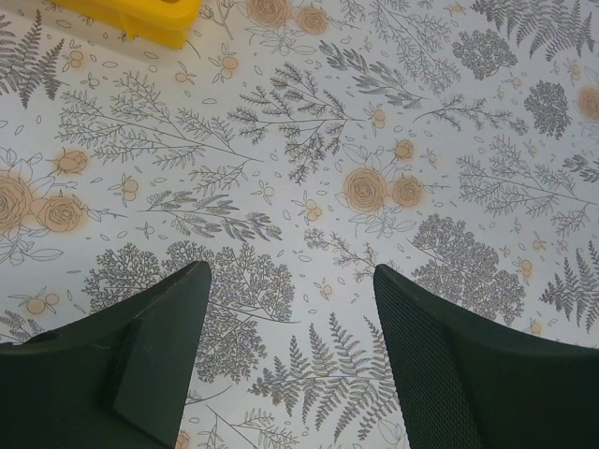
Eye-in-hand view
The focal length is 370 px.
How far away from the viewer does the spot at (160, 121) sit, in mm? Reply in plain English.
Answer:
From the viewpoint of this photo, the spot at (160, 121) is 288 mm away.
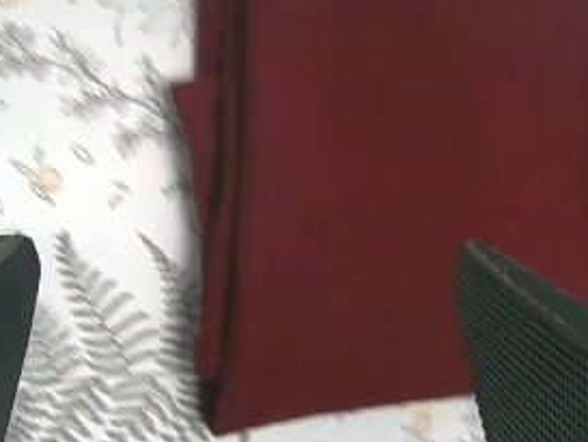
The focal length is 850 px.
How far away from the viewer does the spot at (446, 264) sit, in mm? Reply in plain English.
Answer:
From the viewpoint of this photo, the spot at (446, 264) is 355 mm away.
